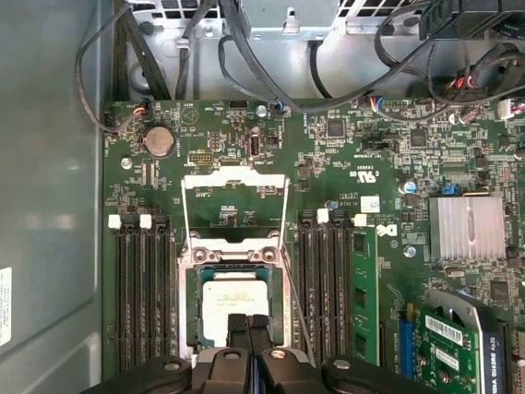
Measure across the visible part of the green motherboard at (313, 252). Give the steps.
True size ≈ 16.6 cm
Endpoints: (313, 358), (315, 115)
Size in the image = √((315 - 313)² + (358 - 115)²) = 243 px
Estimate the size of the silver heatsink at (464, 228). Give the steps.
True size ≈ 4.6 cm
Endpoints: (431, 229), (503, 227)
Size in the image = √((503 - 431)² + (229 - 227)²) = 72 px
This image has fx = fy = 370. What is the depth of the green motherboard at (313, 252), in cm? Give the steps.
Distance = focal length × true size / size in the image = 370 × 16.6 / 243 = 25.3 cm
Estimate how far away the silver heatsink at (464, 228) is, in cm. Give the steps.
Distance = focal length × true size / size in the image = 370 × 4.6 / 72 = 23.6 cm
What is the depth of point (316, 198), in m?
0.253
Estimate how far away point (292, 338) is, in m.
0.246
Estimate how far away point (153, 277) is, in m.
0.247
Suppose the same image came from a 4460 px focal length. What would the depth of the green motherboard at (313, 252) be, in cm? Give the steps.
Distance = focal length × true size / size in the image = 4460 × 16.6 / 243 = 304.7 cm
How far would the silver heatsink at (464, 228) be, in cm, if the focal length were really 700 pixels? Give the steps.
Distance = focal length × true size / size in the image = 700 × 4.6 / 72 = 44.7 cm
